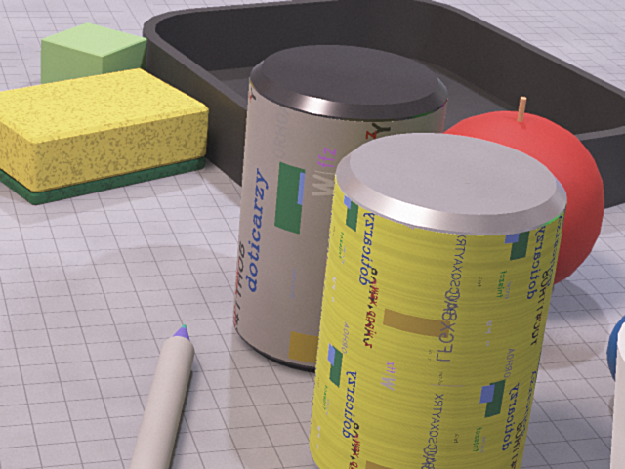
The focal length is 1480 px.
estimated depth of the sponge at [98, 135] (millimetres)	688
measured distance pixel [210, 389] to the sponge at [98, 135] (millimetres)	183
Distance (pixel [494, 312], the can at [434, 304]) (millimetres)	19
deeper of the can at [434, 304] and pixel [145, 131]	pixel [145, 131]
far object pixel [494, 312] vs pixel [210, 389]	pixel [210, 389]
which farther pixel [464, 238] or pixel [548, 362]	pixel [548, 362]
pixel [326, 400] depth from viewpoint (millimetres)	488
